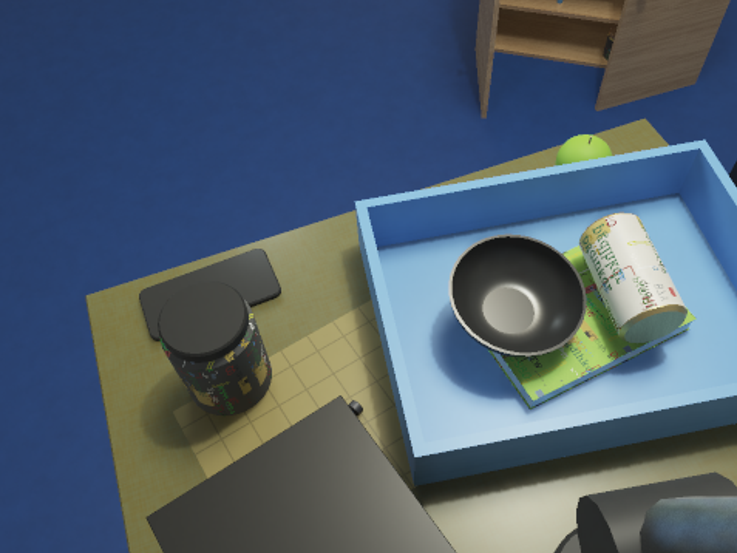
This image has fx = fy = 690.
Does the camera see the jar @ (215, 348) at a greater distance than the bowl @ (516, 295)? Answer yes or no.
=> No.
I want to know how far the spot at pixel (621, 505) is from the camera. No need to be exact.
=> About 0.44 m.
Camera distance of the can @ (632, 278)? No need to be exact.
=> About 0.67 m.
